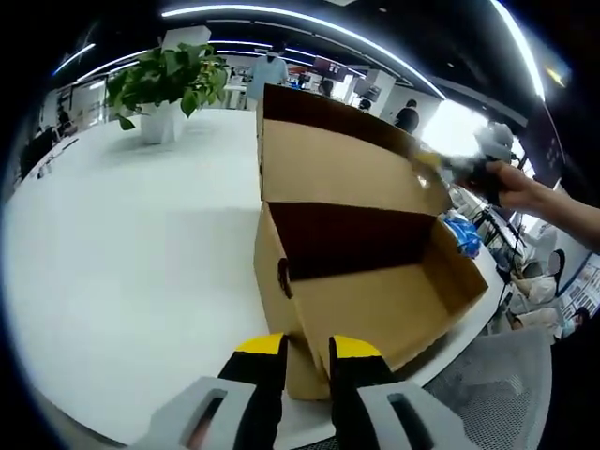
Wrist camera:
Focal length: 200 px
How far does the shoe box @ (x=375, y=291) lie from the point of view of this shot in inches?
The shoe box @ (x=375, y=291) sits about 9.1 inches away.
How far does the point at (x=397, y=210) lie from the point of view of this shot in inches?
The point at (x=397, y=210) sits about 9.1 inches away.
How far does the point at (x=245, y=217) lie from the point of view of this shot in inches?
The point at (x=245, y=217) sits about 10.8 inches away.
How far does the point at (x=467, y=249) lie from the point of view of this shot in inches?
The point at (x=467, y=249) sits about 16.1 inches away.
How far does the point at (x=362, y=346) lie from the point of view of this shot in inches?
The point at (x=362, y=346) sits about 3.6 inches away.
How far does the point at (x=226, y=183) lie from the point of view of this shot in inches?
The point at (x=226, y=183) sits about 12.6 inches away.
